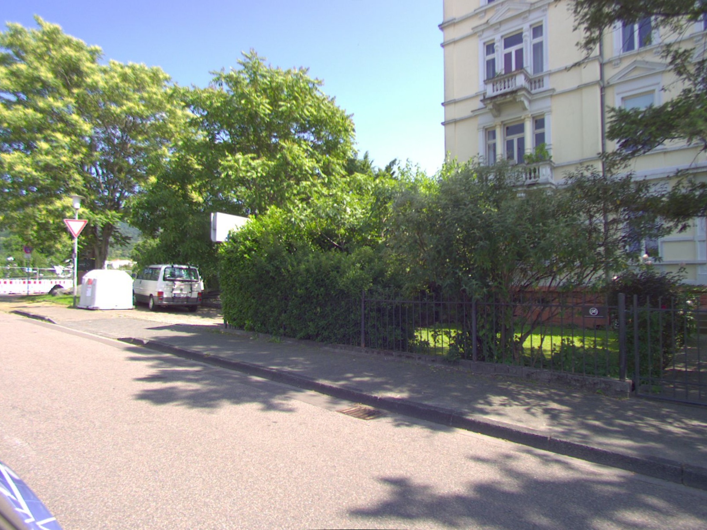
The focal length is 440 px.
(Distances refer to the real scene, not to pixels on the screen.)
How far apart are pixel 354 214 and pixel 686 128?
7.70 m

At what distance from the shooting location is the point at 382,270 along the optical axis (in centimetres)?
877

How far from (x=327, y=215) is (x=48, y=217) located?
17.5 meters

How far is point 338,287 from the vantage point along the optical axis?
8.73 metres

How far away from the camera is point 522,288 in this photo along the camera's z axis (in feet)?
22.1

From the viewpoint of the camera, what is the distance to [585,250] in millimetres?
5820

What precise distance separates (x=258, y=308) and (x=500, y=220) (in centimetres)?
626

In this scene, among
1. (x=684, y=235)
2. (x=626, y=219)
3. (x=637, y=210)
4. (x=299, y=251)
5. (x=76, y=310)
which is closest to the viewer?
(x=637, y=210)

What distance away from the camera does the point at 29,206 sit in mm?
20740

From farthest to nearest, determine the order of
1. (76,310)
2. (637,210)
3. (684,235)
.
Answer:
1. (76,310)
2. (684,235)
3. (637,210)

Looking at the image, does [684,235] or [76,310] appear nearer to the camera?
[684,235]

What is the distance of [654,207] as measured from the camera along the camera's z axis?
6.60m

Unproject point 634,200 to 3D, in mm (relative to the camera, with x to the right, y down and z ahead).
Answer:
(3979, -887, 6185)

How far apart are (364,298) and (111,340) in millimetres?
6493

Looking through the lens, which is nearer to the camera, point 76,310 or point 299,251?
point 299,251

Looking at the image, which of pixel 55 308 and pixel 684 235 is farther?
pixel 55 308

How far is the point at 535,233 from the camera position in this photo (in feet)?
20.7

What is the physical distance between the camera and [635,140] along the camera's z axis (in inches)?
230

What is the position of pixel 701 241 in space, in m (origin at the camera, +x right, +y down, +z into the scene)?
(11.29, -0.74, 14.12)

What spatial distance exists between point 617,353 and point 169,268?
1552cm

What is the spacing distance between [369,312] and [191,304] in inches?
466

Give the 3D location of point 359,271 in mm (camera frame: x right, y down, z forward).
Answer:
(130, 137, 9131)

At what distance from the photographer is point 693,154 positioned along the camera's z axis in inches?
567
